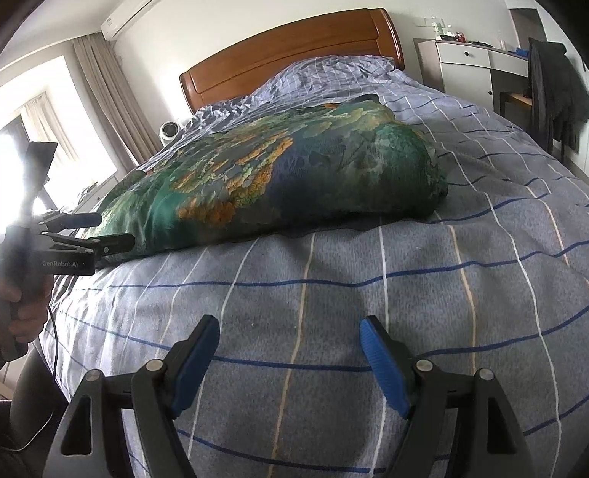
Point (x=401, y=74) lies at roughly 86.3 cm from the camera.
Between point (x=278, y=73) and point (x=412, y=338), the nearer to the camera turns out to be point (x=412, y=338).
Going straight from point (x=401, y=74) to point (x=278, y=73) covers 100.8 cm.
